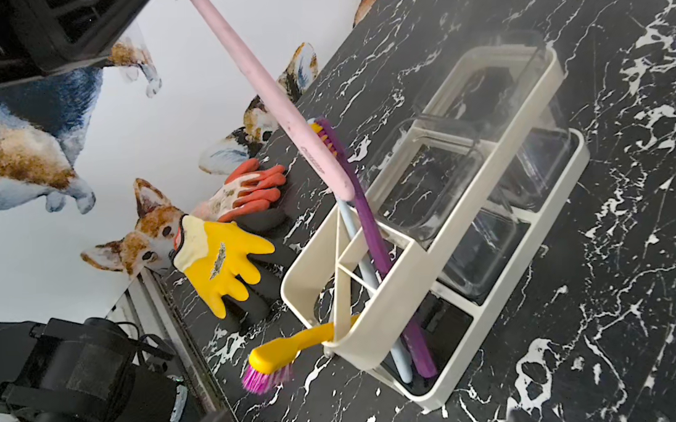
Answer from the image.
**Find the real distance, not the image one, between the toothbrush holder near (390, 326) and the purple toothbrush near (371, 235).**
0.049 metres

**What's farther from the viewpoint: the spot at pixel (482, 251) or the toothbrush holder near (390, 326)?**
the spot at pixel (482, 251)

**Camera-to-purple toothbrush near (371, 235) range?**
0.243 metres

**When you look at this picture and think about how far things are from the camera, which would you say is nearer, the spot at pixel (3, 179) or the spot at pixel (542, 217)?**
the spot at pixel (542, 217)

